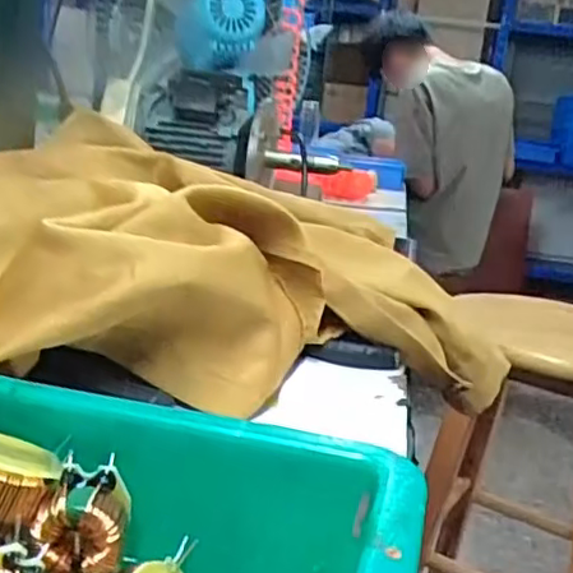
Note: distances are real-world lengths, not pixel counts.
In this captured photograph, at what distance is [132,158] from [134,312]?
225 millimetres

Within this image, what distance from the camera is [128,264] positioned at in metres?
0.397

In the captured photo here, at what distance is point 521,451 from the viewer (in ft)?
6.905

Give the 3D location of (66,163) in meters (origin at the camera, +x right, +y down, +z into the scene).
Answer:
(-0.174, -0.097, 0.580)

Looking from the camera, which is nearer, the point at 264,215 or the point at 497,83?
the point at 264,215

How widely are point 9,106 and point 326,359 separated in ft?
3.952

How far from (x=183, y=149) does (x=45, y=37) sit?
0.834m

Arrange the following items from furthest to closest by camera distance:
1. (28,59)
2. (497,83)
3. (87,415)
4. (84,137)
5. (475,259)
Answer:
(475,259) → (497,83) → (28,59) → (84,137) → (87,415)

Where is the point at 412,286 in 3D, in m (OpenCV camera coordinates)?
(0.105, 0.000, 0.606)

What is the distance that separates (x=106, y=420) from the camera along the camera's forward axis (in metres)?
0.241

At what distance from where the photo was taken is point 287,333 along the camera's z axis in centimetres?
52.3

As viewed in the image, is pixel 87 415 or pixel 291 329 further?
pixel 291 329

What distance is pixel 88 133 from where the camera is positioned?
1.922 feet

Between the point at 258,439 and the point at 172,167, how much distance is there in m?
0.387

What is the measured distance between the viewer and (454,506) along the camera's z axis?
1057 mm

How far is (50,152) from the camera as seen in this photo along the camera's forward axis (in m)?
0.580

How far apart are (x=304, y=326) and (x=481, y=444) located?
61.3 centimetres

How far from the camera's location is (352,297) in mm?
533

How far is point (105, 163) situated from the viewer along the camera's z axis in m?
0.583

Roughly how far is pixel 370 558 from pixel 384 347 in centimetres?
36.0

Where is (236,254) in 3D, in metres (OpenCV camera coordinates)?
(-0.030, -0.019, 0.444)

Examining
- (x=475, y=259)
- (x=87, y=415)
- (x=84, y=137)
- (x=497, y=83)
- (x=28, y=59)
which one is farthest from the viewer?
(x=475, y=259)

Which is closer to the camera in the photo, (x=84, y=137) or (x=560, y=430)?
(x=84, y=137)
